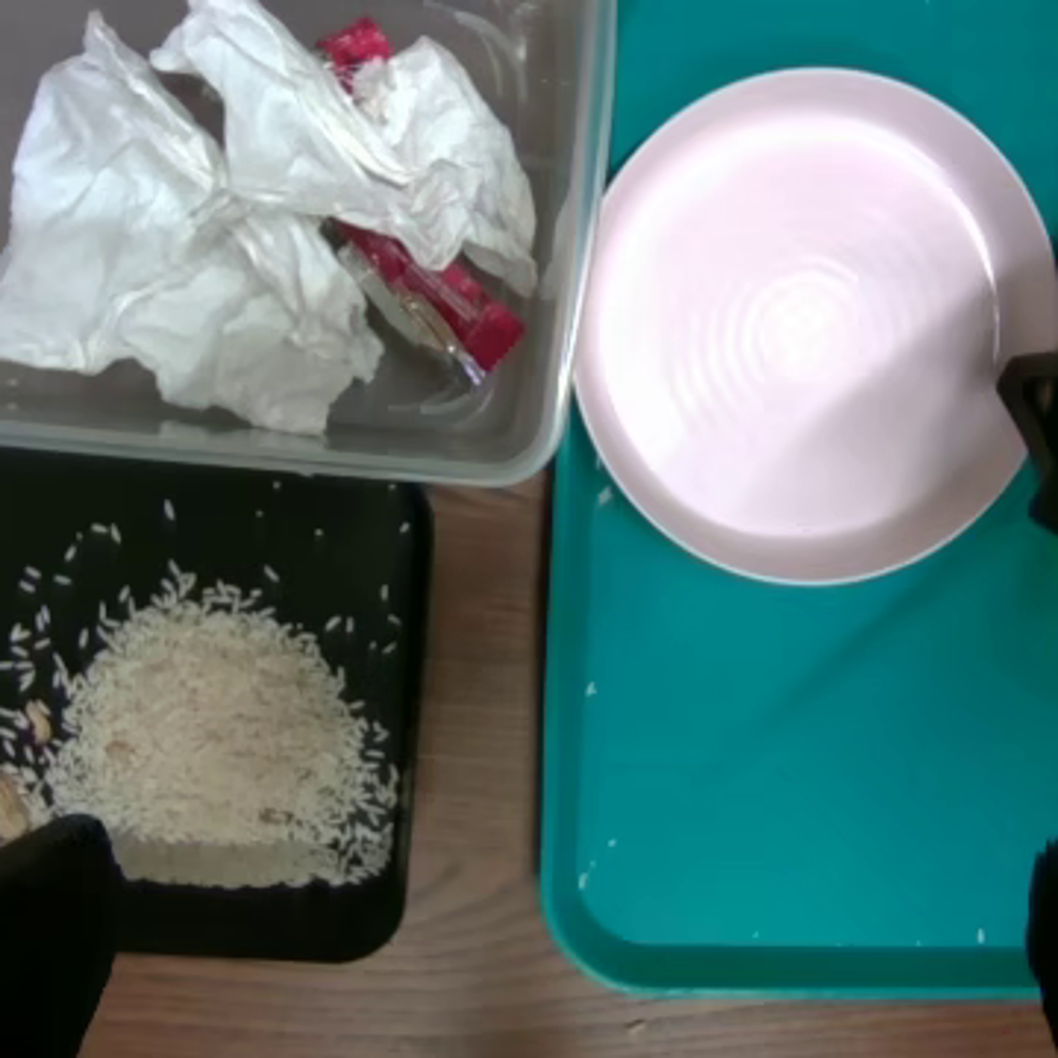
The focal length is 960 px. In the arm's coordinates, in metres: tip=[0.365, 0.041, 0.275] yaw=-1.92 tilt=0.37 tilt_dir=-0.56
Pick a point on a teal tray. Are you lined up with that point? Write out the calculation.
Teal tray: at (827, 750)
Going straight down, the gripper lands at: (521, 552)
Gap right in the image ≈ 0.126 m
Gap up in the image ≈ -0.082 m
Image right, in the arm's axes = (cos(yaw), sin(yaw)) = (cos(-1.92), sin(-1.92)) = (-0.342, -0.940)
Image up, in the arm's axes = (-sin(yaw), cos(yaw)) = (0.940, -0.342)
Move = gap right × image right + gap up × image up = 0.126 × (-0.342, -0.940) + (-0.082) × (0.940, -0.342) = (-0.120, -0.090) m
Goal = tip + move = (0.365, 0.041) + (-0.120, -0.090) = (0.245, -0.049) m
Length of the move = √((-0.120)² + (-0.090)²) = 0.150 m
Lined up (within 0.02 m)? 0.150 ≥ 0.02, so no
